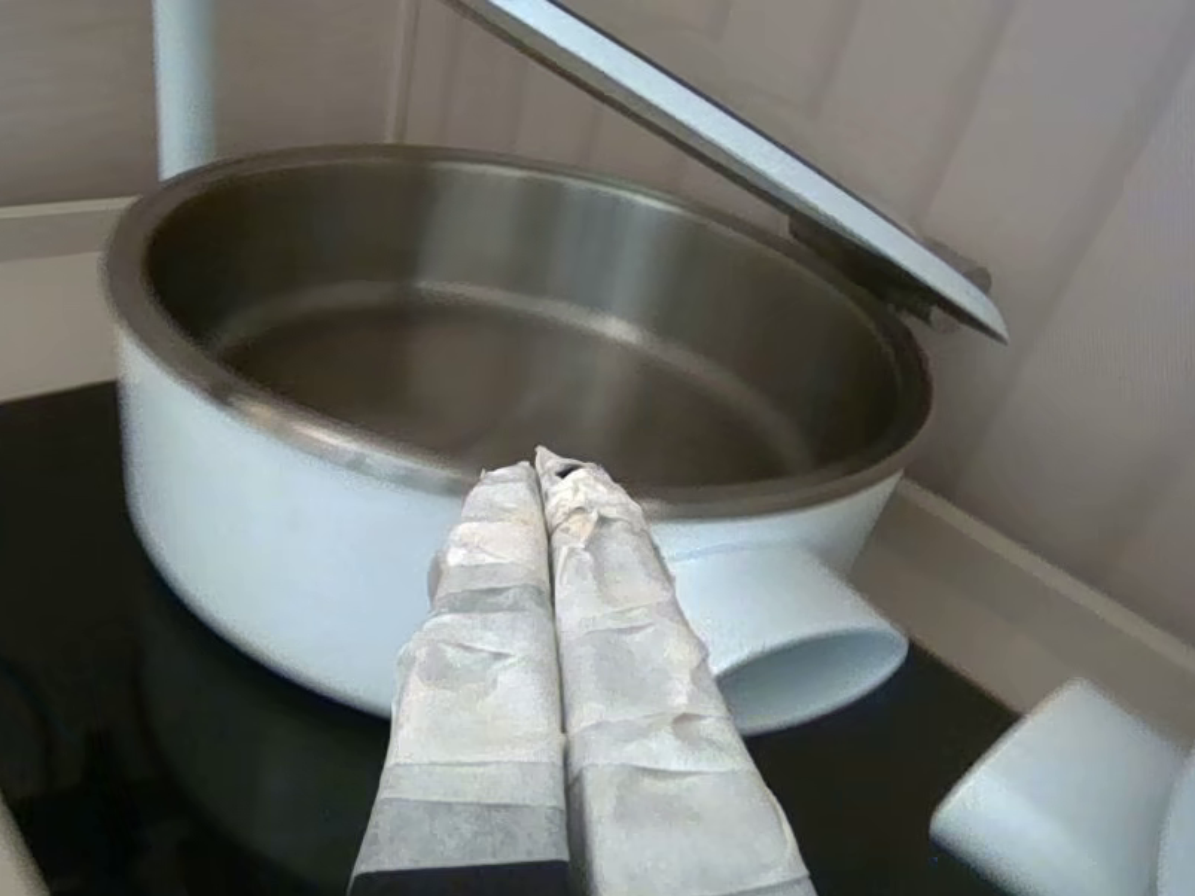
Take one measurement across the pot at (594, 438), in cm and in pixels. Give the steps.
Physical span ≈ 27.1 cm
Edges: (123, 418), (910, 453)
Span in pixels = √((910 - 123)² + (453 - 418)²) = 788 px
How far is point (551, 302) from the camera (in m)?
0.523
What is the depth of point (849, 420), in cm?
39.8
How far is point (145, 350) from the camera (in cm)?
30.2
